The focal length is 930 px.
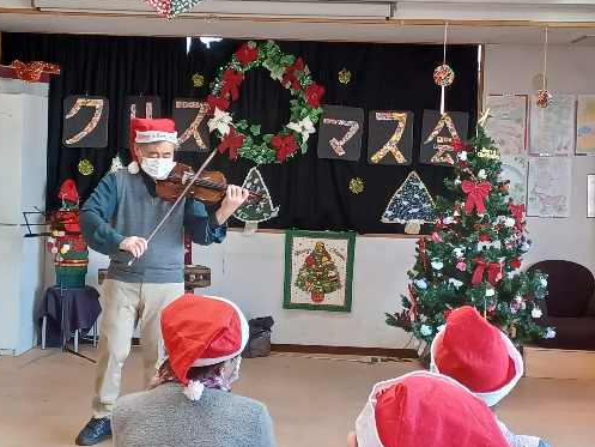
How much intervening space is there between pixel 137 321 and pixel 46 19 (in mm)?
2843

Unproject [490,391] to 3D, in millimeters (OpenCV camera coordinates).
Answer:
(474, 412, 2294)

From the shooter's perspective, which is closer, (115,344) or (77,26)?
(115,344)

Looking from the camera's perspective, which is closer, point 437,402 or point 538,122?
point 437,402

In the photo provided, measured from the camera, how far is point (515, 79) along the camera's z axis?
278 inches

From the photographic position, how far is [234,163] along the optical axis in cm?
720

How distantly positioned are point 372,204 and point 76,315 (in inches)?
94.2

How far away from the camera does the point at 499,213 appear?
6.09 metres

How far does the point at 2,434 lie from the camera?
484 cm

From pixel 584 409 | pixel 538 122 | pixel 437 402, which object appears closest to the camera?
pixel 437 402

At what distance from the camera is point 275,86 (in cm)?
718

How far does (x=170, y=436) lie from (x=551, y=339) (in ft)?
16.0

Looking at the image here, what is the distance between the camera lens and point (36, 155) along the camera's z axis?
6.96m

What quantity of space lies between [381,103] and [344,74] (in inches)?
14.3

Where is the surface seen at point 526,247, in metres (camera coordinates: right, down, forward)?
(1.50, 0.16, 6.10)

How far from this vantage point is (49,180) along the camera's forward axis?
725 centimetres

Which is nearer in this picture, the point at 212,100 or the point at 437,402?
the point at 437,402

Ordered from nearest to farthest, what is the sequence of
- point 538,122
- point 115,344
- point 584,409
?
point 115,344 < point 584,409 < point 538,122

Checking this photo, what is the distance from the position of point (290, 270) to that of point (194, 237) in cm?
278

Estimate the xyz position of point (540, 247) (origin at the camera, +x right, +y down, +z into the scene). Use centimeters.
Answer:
(186, 18, 711)

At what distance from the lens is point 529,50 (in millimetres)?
7044

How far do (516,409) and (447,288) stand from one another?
0.86 metres

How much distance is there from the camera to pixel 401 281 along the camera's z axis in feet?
23.5
